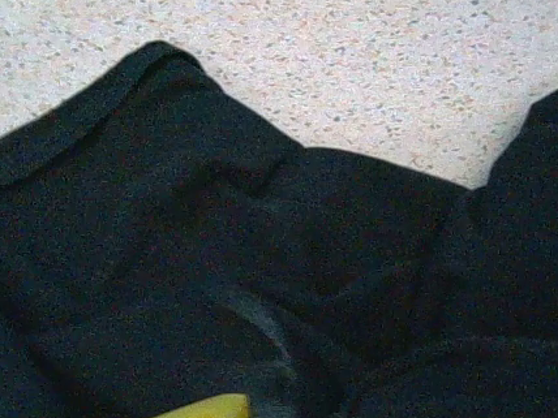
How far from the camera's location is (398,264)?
20.7 cm

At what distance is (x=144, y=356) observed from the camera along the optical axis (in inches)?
7.67

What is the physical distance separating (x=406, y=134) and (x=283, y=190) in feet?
0.28

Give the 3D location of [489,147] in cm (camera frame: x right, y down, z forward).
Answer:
(10.7, -3.1, 25.6)

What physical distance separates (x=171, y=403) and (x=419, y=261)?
11.3 centimetres

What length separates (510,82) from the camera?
269mm

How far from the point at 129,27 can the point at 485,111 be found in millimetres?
201

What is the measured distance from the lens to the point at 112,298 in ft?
0.74

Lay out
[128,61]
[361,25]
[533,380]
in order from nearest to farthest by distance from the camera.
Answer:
[533,380] < [128,61] < [361,25]

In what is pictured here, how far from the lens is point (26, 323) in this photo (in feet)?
0.71

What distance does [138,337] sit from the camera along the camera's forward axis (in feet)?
0.65

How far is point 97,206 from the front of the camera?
24.6 cm

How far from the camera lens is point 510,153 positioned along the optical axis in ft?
0.73

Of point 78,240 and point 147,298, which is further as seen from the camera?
point 78,240

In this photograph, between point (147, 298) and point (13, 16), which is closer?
point (147, 298)

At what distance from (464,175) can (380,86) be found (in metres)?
0.07

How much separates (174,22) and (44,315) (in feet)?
0.57

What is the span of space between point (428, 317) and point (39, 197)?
0.19m

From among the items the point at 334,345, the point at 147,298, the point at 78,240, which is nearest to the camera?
the point at 334,345

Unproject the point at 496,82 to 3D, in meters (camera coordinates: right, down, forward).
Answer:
(0.116, -0.067, 0.270)

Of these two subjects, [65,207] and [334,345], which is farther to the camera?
[65,207]

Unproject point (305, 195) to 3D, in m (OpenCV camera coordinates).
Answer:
(0.011, -0.005, 0.212)

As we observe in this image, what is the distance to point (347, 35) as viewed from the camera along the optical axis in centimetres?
28.6
